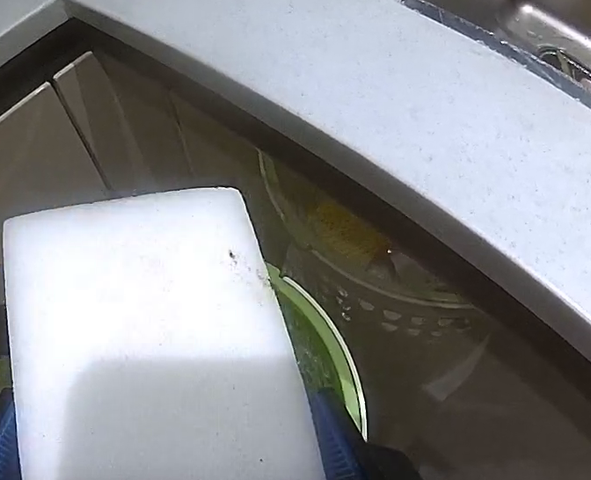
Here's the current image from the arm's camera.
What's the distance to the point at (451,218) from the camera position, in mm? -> 186 mm.
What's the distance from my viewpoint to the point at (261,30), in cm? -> 24.6 cm.
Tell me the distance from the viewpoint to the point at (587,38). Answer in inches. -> 20.7 in.
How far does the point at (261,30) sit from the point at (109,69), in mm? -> 154 mm.
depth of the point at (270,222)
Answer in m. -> 0.343 m.
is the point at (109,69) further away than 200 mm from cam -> Yes.
